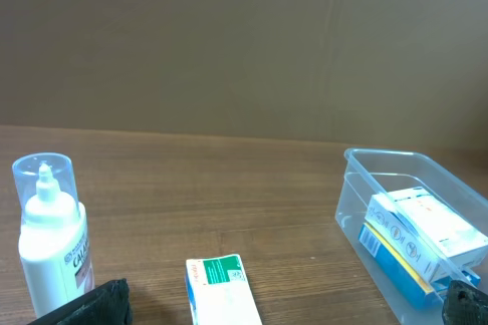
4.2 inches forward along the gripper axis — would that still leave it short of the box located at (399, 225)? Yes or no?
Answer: Yes.
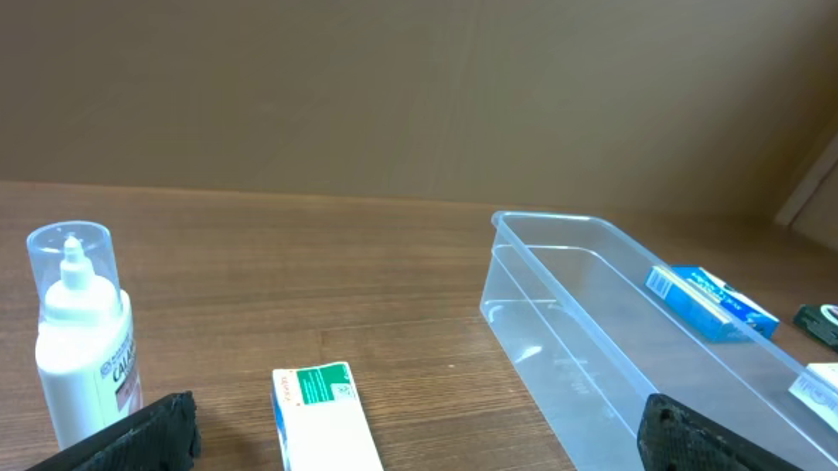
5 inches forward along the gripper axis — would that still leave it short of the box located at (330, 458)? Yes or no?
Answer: No.
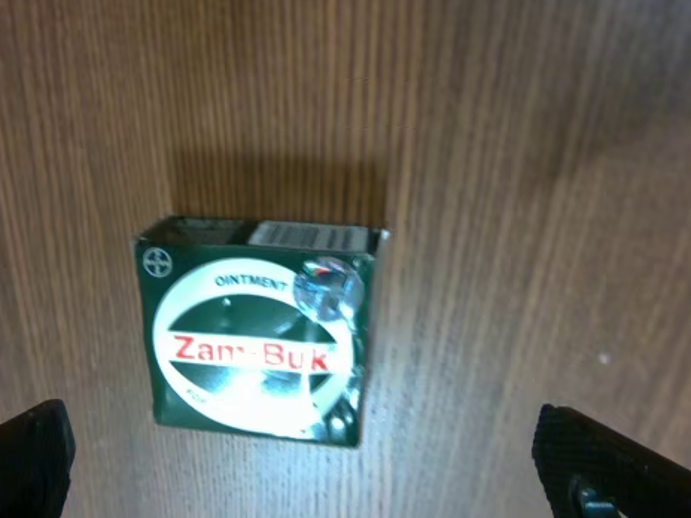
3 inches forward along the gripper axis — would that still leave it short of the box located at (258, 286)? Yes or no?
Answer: No.
